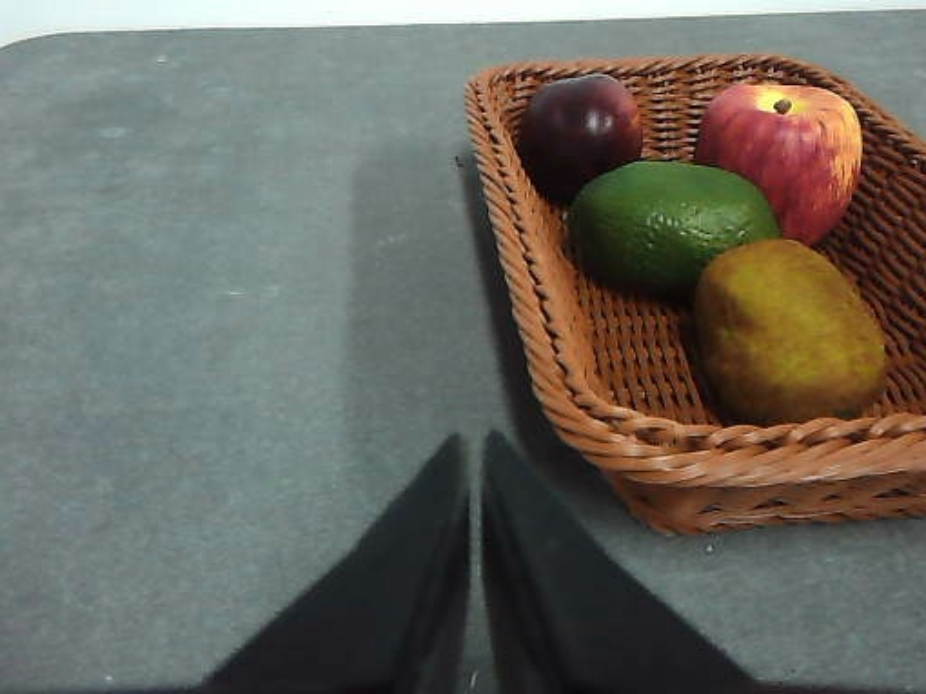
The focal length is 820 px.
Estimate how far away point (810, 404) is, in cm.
25.4
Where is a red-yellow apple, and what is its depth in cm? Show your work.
Position in the image: (792, 138)
Edges: (724, 91), (850, 199)
Size in pixels = √((850 - 724)² + (199 - 91)²) = 166 px
Actual size ≈ 7.0 cm
Distance = focal length · actual size / size in pixels = 820 · 7.0 / 166 = 34.6 cm
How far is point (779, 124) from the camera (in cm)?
34.4
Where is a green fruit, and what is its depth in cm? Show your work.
Position in the image: (650, 222)
Edges: (587, 271), (736, 174)
Size in pixels = √((736 - 587)² + (271 - 174)²) = 178 px
Actual size ≈ 7.1 cm
Distance = focal length · actual size / size in pixels = 820 · 7.1 / 178 = 32.7 cm
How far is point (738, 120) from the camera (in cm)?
35.2
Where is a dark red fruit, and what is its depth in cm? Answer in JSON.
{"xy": [581, 120], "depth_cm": 38.1}
